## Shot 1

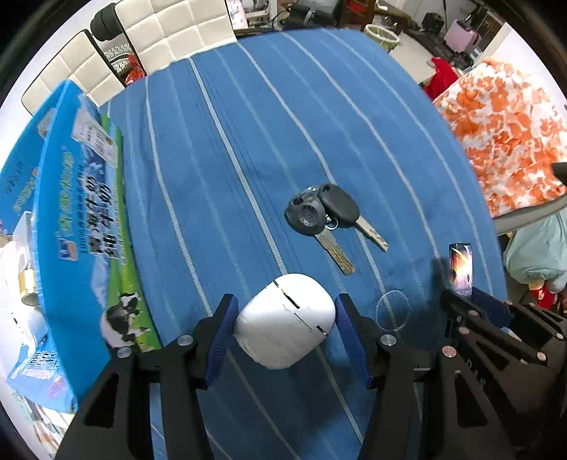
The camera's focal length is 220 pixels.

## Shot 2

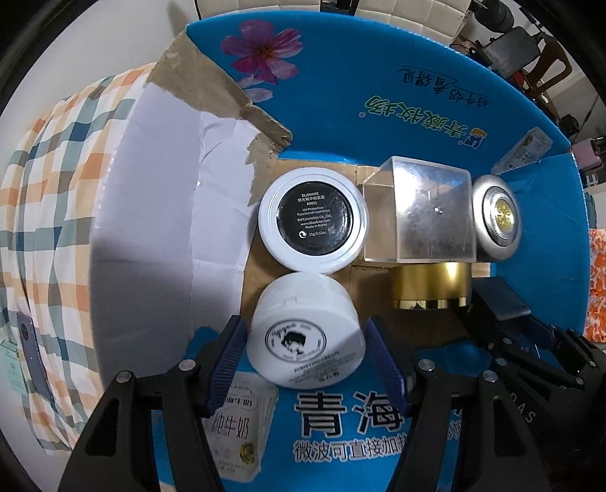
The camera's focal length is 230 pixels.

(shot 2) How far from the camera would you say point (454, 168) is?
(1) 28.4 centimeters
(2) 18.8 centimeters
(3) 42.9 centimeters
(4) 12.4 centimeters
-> (4)
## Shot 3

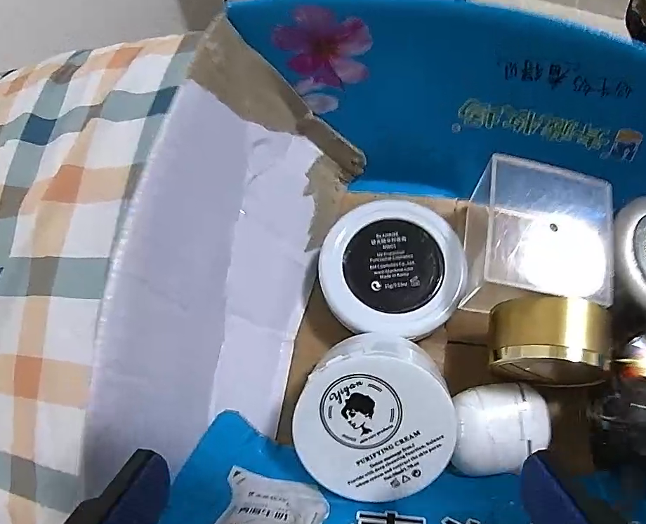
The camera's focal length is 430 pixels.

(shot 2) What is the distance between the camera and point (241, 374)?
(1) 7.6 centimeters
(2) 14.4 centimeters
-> (2)
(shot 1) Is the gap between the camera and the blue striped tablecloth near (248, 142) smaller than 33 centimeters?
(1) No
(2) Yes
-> (2)
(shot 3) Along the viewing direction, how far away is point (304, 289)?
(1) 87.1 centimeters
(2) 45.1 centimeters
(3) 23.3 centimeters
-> (3)
